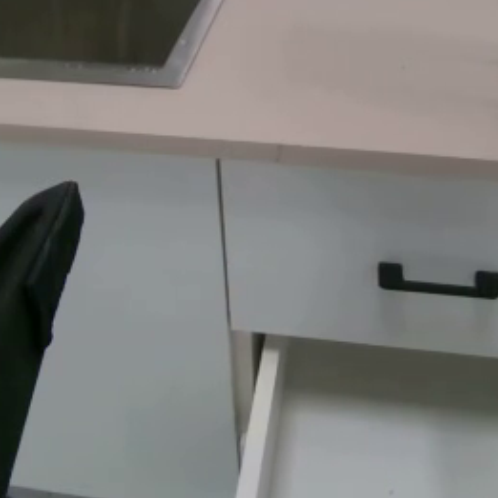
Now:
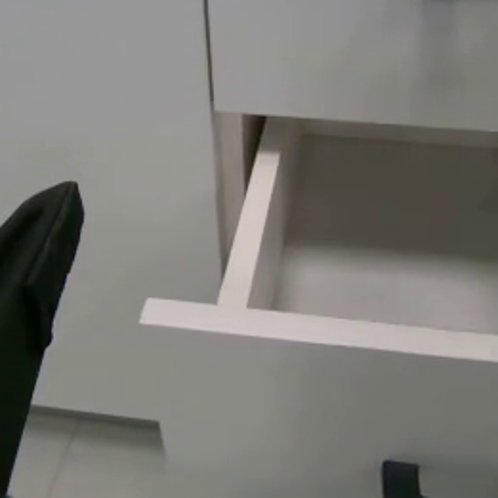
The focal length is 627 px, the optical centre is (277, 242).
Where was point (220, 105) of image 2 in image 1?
[235, 326]
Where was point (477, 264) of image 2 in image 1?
[432, 409]
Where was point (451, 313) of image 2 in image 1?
[408, 455]
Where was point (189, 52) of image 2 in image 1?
[214, 299]
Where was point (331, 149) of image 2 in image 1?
hidden
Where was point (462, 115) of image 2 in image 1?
[411, 341]
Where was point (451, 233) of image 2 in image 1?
[413, 379]
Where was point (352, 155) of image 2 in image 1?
hidden
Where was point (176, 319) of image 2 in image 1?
out of view
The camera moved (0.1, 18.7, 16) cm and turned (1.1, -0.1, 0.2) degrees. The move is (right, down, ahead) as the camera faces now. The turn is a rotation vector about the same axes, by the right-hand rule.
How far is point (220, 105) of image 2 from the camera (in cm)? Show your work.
Match in image 1: (235, 326)
Lens distortion: small
Corrected for the turn = (235, 326) rotated by (-1.1, 0.1, -0.2) degrees = (236, 338)
Disparity in y = 338 - 105 = 233 px
Pixels from centre = 338 - 242 = 96 px
Depth = (focal length · move down - pixels from centre · move ahead) / disparity = (627 · 18.7 - 96 · 16) / 233 = (11724.9 - 1536) / 233 = 10188.9 / 233 = 43.7 cm
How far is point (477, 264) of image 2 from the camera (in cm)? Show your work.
Match in image 1: (432, 409)
Lens distortion: small
Corrected for the turn = (432, 409) rotated by (-1.1, 0.1, -0.2) degrees = (435, 421)
Disparity in y = 421 - 264 = 157 px
Pixels from centre = 421 - 242 = 179 px
Depth = (focal length · move down - pixels from centre · move ahead) / disparity = (627 · 18.7 - 179 · 16) / 157 = (11724.9 - 2864) / 157 = 8860.9 / 157 = 56.4 cm
